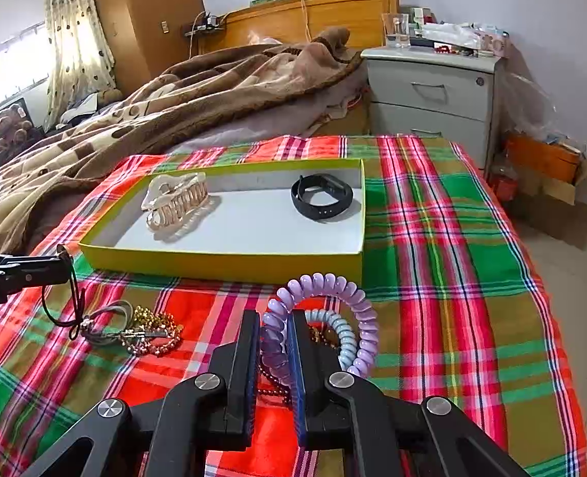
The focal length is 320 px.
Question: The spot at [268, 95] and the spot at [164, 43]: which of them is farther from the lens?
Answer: The spot at [164, 43].

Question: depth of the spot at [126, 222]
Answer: Around 0.35 metres.

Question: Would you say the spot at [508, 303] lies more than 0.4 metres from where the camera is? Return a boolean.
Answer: False

